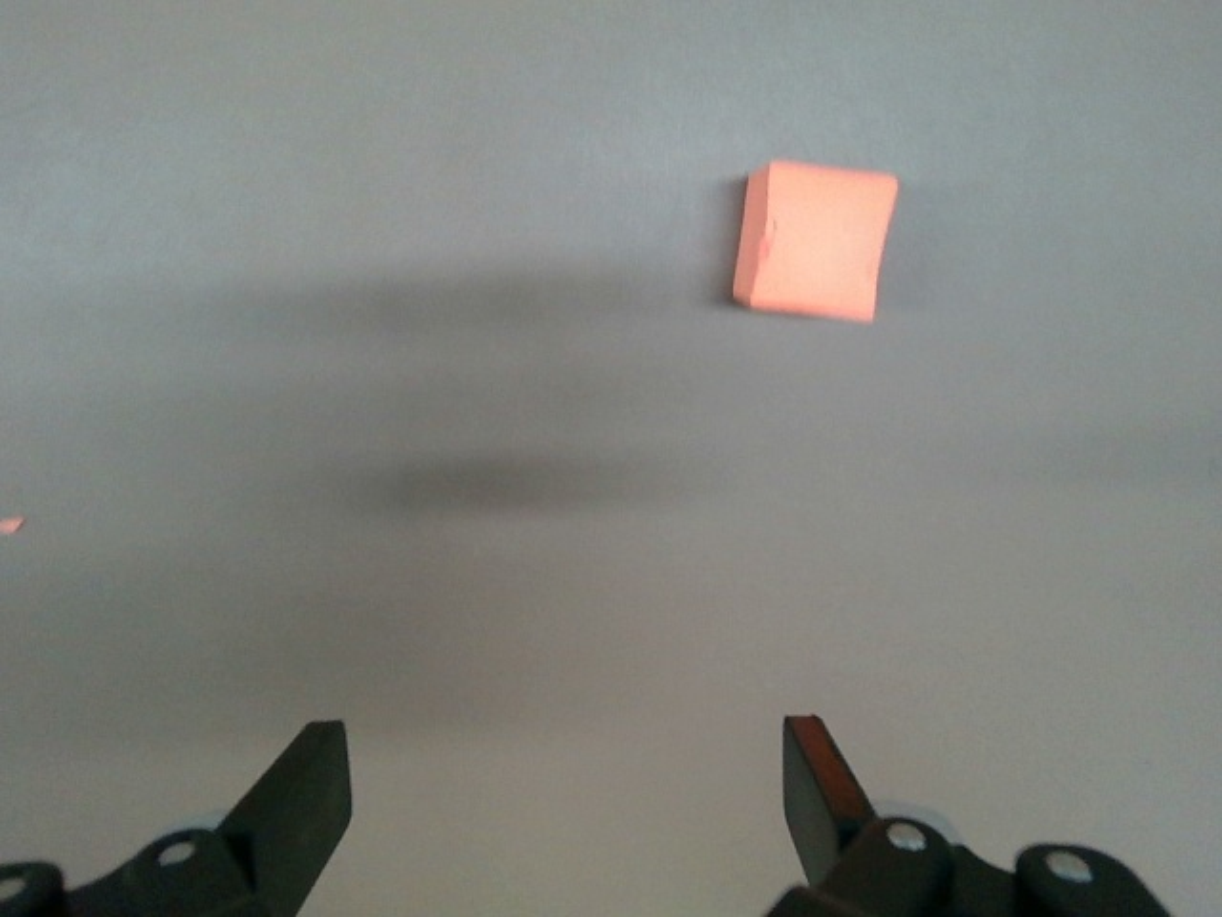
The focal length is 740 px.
I'd like to know the width of the orange block @ column 816, row 220.
(A) 141 millimeters
(B) 68 millimeters
Answer: B
From this vantage point, how far off is the orange block @ column 816, row 220?
(A) 349 millimeters
(B) 632 millimeters
(C) 1144 millimeters
(D) 2070 millimeters
Answer: A
